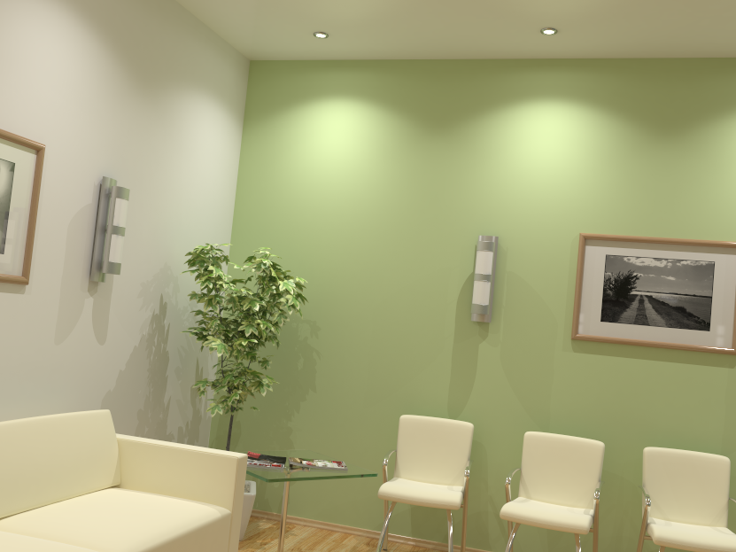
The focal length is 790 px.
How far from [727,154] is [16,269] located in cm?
418

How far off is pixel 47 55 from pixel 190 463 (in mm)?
2144

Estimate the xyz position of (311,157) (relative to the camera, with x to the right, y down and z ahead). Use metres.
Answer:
(-0.41, -0.87, 5.75)

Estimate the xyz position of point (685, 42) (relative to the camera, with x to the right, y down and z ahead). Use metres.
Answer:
(1.95, -1.43, 4.81)

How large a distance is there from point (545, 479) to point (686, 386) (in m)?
1.06

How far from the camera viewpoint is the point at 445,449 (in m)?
5.09

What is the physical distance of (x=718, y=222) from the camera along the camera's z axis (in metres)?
4.91

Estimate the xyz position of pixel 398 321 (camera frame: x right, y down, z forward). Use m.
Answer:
(0.22, 0.31, 5.45)

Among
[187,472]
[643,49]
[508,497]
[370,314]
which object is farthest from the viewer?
[370,314]

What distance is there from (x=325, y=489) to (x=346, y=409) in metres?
0.58

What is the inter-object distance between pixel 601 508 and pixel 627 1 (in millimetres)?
3046

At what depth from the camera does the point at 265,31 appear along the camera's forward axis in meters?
5.32

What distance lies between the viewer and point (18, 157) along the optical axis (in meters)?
3.74

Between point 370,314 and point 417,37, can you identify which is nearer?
point 417,37

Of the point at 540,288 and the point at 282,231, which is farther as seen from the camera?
the point at 282,231

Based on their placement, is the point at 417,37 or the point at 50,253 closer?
the point at 50,253

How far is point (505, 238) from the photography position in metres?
5.29

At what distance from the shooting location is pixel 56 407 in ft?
13.6

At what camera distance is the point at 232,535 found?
12.7 ft

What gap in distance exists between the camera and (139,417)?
16.0 ft

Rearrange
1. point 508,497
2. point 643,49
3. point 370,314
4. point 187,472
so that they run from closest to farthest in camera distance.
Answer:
point 187,472 → point 508,497 → point 643,49 → point 370,314

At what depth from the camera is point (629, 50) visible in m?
5.02

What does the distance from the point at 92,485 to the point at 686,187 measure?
153 inches
